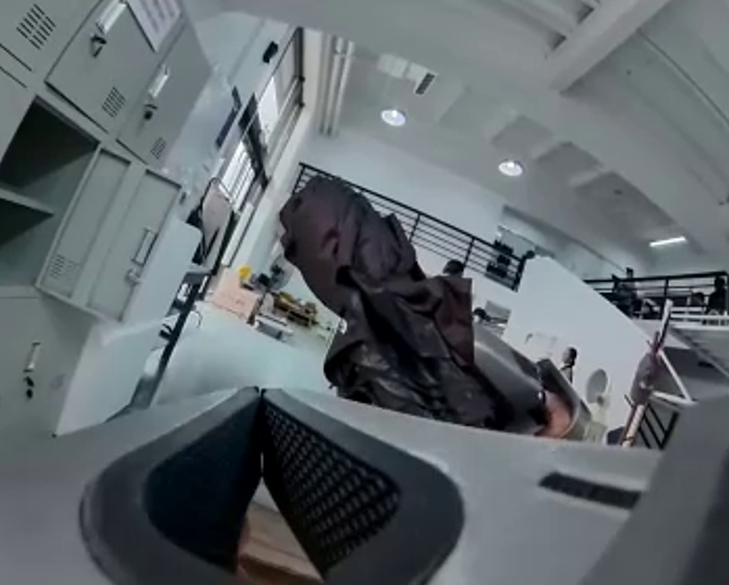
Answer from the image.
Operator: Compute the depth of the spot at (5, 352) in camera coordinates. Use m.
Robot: The z-distance from the camera to the spot at (5, 352) is 0.453 m.
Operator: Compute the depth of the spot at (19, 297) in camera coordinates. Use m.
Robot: The z-distance from the camera to the spot at (19, 297) is 0.454 m.
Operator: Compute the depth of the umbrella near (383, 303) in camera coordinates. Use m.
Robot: The z-distance from the camera to the umbrella near (383, 303) is 0.198 m.
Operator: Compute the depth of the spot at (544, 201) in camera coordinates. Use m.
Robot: The z-distance from the camera to the spot at (544, 201) is 6.743 m.
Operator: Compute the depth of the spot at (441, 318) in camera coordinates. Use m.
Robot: The z-distance from the camera to the spot at (441, 318) is 0.194 m.
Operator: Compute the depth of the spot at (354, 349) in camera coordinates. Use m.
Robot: The z-distance from the camera to the spot at (354, 349) is 0.204 m.
